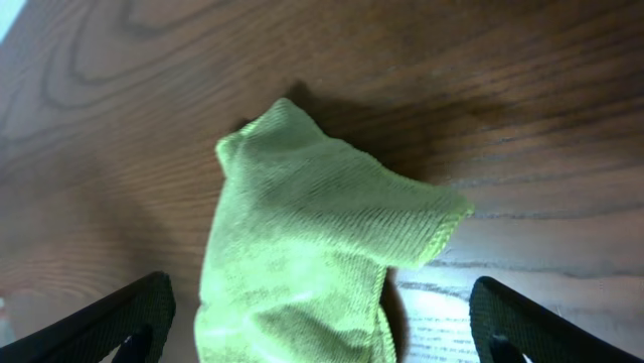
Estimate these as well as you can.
what depth is the surface at (597,199) at
[centimetres]
Answer:
13 centimetres
Give me the depth of the surface at (150,114). [centimetres]
Answer:
27 centimetres
In three-dimensional space, how far apart are the surface at (499,263) and the surface at (181,147) (centimetres)?
Answer:
23 centimetres
